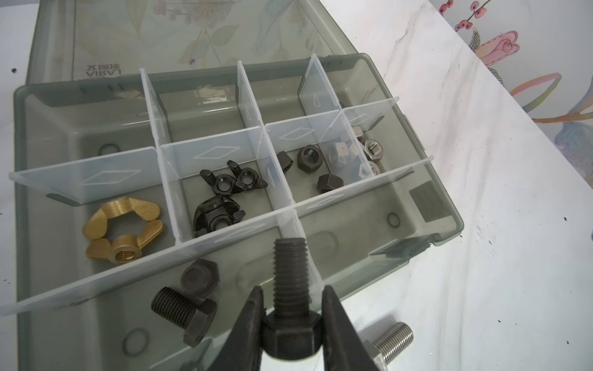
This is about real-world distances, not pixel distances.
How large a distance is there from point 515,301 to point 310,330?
0.956ft

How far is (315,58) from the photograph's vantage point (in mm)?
197

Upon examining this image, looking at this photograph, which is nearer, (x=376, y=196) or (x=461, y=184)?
(x=376, y=196)

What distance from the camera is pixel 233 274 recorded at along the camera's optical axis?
166 millimetres

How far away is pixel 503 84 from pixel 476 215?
349mm

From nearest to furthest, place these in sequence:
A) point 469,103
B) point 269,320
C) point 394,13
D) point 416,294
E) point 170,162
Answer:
1. point 269,320
2. point 170,162
3. point 416,294
4. point 469,103
5. point 394,13

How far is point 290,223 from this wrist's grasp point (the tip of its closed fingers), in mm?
60

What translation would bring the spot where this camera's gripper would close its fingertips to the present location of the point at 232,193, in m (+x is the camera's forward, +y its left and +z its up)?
(0.088, 0.054, 0.040)

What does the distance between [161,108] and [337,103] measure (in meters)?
0.15

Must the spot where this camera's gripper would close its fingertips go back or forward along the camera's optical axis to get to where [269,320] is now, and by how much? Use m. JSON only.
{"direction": "back", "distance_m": 0.021}

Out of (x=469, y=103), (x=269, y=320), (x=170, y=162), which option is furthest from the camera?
(x=469, y=103)

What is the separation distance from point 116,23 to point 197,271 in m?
0.26

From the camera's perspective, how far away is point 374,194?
22.3 cm

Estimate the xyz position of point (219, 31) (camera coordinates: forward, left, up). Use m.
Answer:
(0.254, 0.091, 0.171)

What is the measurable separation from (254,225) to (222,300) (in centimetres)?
6.6

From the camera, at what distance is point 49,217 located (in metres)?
0.13

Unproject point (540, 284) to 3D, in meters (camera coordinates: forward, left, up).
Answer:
(0.240, -0.286, -0.112)

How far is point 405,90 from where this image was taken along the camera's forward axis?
0.30m

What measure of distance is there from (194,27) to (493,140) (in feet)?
1.43

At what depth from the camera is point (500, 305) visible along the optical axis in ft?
0.71

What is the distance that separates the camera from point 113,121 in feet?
0.57

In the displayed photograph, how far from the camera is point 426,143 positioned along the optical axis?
271 millimetres

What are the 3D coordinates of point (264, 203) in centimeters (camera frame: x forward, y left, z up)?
(18.9, 2.7, -1.9)

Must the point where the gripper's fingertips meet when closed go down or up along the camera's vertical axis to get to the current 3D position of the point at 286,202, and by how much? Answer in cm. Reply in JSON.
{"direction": "up", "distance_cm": 3.6}

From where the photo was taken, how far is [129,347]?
0.14 m

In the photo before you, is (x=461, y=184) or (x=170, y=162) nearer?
(x=170, y=162)

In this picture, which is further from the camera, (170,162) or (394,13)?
(394,13)
